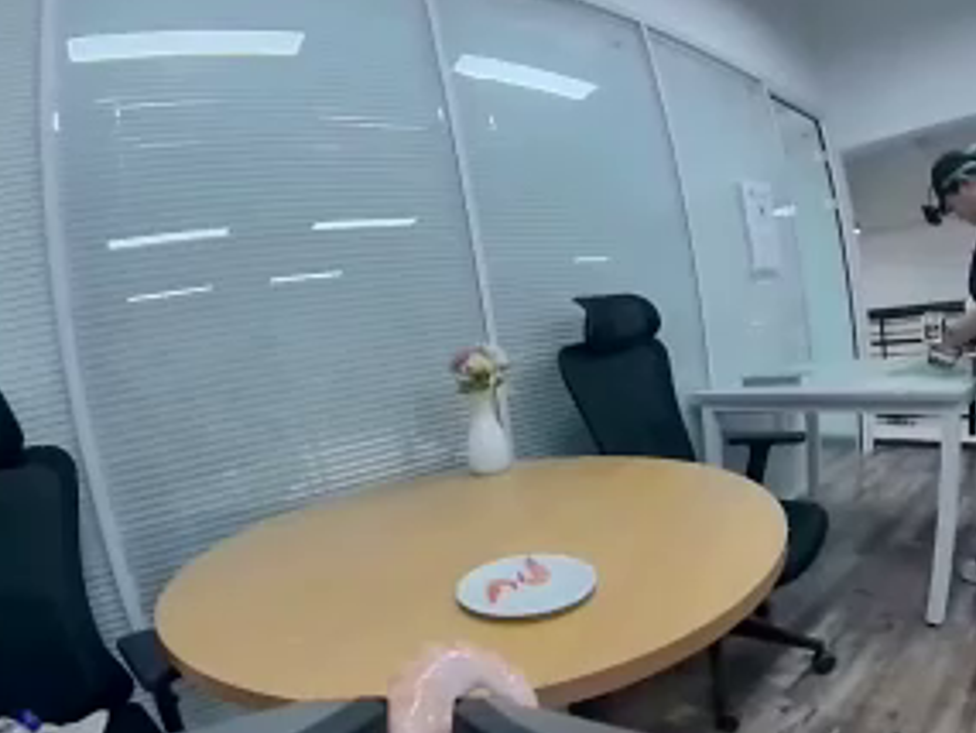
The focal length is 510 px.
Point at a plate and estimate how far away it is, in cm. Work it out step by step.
Position in the image: (525, 587)
Opposite edges: (457, 585), (594, 585)
Apparent span = 594 − 457 = 137 px
Actual span ≈ 15.2 cm
Depth = focal length × actual span ÷ apparent span = 510 × 15.2 ÷ 137 = 56.6 cm
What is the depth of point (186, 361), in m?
1.146
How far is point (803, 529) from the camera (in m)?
1.218
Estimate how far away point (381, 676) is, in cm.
43.5
